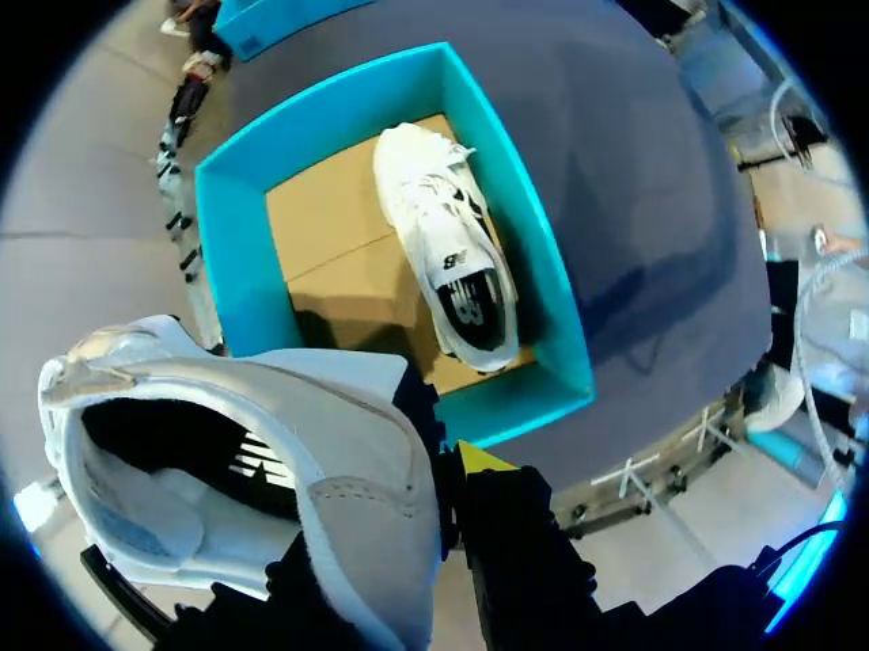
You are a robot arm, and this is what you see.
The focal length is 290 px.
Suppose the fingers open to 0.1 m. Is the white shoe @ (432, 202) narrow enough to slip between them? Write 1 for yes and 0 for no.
1
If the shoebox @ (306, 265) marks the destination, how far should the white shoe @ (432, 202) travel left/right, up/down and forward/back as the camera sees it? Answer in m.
0.165 m to the left, 0.030 m down and 0.100 m forward
